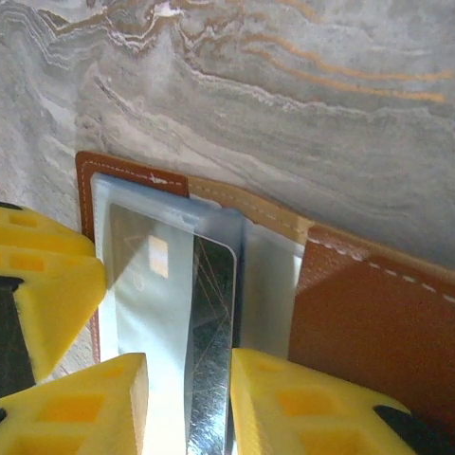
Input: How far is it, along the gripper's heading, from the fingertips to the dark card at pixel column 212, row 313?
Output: Around 0.4 inches.
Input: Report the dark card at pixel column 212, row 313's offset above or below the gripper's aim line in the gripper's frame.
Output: Up: 0.4 inches.
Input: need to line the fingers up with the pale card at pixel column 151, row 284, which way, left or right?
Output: Left.
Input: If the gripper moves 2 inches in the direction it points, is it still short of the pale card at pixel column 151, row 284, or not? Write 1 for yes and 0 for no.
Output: 0
